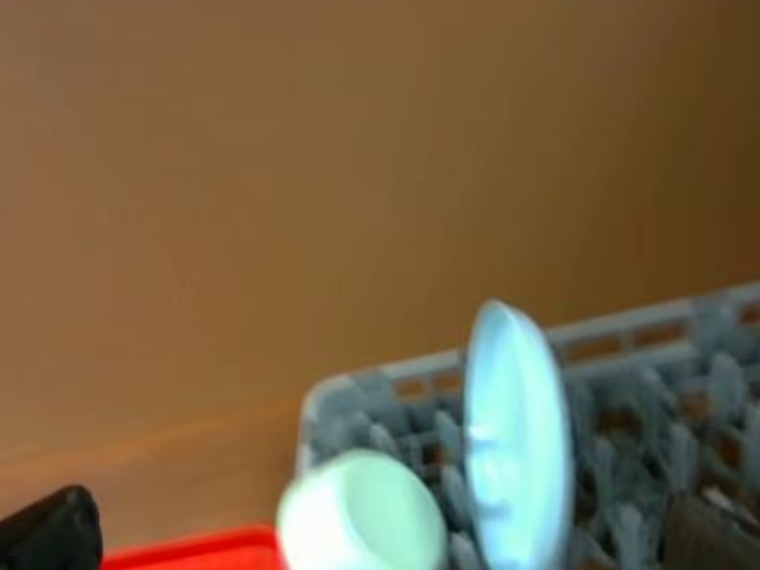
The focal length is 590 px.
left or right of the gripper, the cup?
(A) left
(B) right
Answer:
A
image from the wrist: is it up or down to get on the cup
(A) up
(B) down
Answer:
B
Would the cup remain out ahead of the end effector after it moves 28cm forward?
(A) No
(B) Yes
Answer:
A
